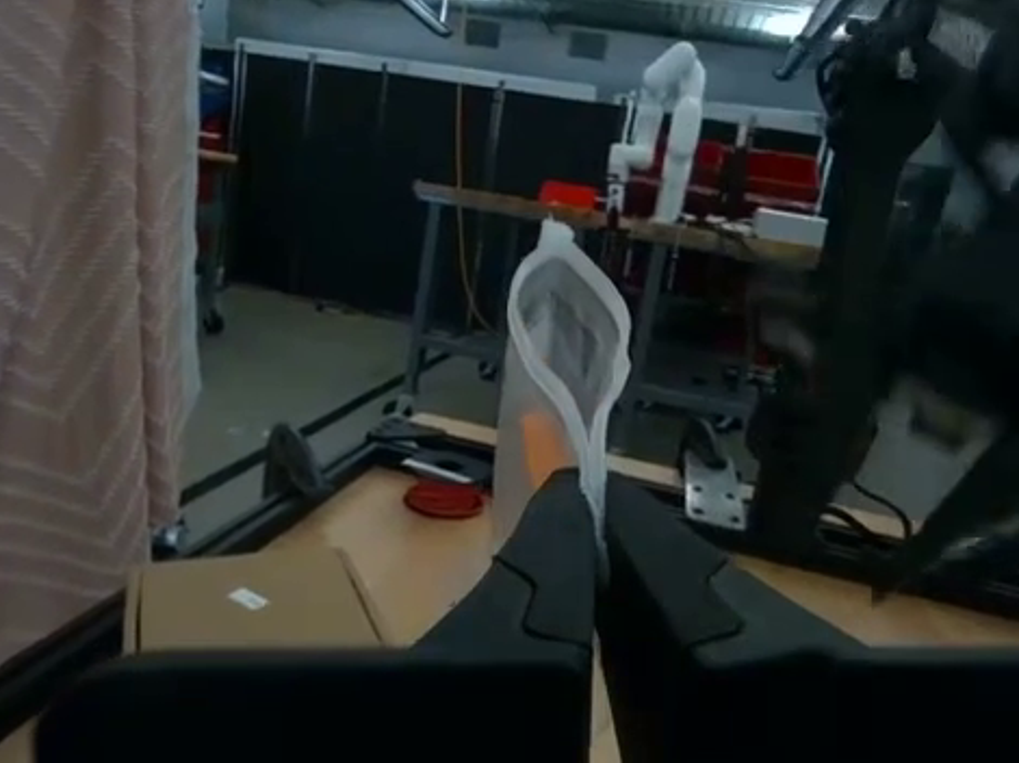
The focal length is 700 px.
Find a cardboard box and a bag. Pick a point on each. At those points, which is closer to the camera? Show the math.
Cardboard box: pixel (280, 597), depth ≈ 32.8 cm
Bag: pixel (556, 423), depth ≈ 11.6 cm
Comparison: 11.6 < 32.8
Closer: bag
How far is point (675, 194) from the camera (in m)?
2.507
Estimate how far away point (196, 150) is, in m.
1.263
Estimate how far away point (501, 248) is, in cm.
366.0
